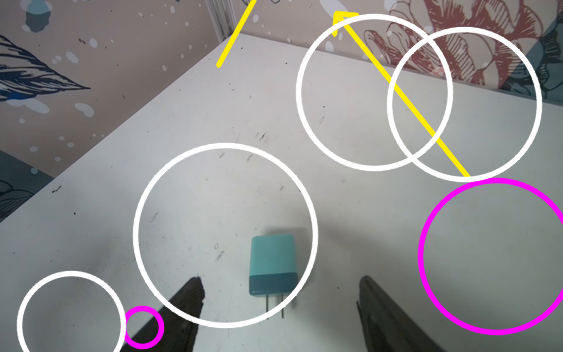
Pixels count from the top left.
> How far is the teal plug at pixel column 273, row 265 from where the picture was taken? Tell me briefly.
It's 16.9 cm away.
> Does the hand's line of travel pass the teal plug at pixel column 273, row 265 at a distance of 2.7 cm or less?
No.
